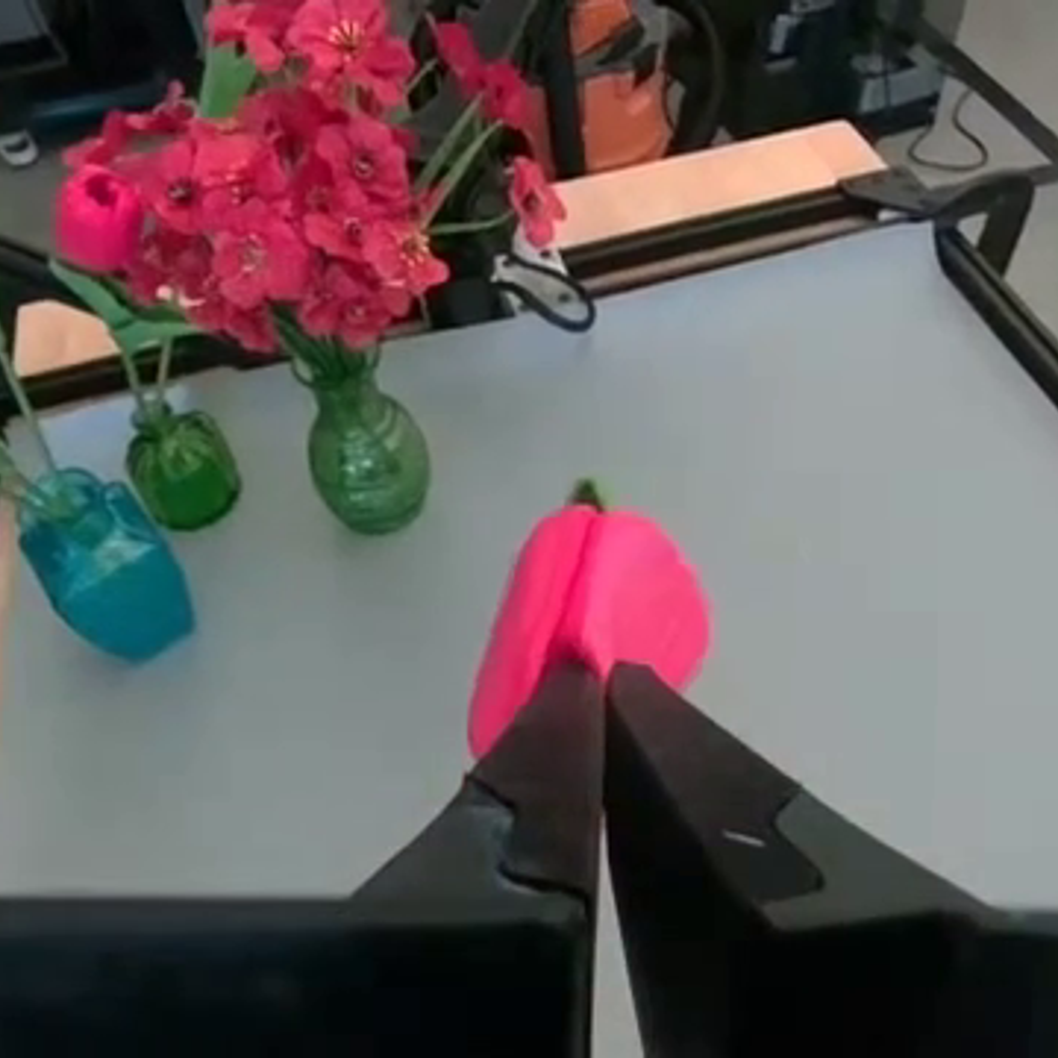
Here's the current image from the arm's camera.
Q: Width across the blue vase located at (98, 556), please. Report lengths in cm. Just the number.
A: 6.5
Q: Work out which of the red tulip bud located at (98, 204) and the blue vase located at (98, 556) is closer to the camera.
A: red tulip bud
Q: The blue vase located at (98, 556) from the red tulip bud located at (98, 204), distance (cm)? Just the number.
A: 20.8
